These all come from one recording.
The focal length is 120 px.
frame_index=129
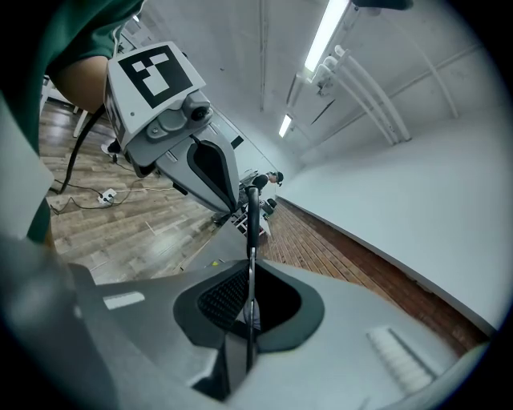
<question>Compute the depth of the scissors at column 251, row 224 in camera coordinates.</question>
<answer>0.4 feet</answer>
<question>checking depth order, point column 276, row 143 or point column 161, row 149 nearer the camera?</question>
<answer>Point column 161, row 149</answer>
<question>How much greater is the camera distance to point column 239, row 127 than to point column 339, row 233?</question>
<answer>10.6 feet</answer>
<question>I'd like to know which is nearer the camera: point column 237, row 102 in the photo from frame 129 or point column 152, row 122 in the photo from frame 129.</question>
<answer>Point column 152, row 122 in the photo from frame 129</answer>
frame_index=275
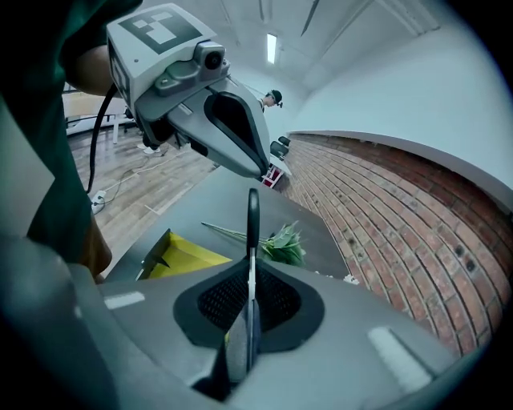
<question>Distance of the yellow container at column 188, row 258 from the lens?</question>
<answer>0.7 feet</answer>
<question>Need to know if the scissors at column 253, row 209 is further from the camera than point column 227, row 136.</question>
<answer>Yep</answer>
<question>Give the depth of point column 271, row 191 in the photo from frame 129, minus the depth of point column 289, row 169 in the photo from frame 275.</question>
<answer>7.6 feet</answer>
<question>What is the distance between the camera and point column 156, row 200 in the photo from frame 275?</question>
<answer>3.6 feet</answer>
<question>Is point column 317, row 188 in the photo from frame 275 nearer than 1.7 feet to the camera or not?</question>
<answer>Nope</answer>
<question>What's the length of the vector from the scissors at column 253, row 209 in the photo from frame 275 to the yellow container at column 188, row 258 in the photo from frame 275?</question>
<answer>0.6 feet</answer>
